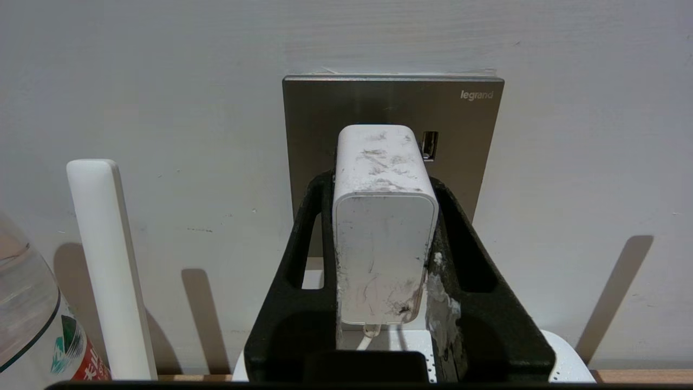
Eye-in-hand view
**Question:** Any idea how far the adapter is from the grey wall socket, in inches?
**Answer:** Somewhere around 3.0 in.

**Question:** How wide must the gripper open to fit around the adapter, in inches?
**Answer:** The adapter: about 1.1 in.

**Question:** Tell me the distance from the viewpoint to the grey wall socket. Give it in inches.
**Answer:** Looks like 5.8 in.

**Question:** Could you estimate how far the adapter is from the camera, in inches?
**Answer:** Its depth is about 3.9 in.

**Question:** longest dimension the adapter
Give it in inches.
**Answer:** It measures roughly 2.7 in.

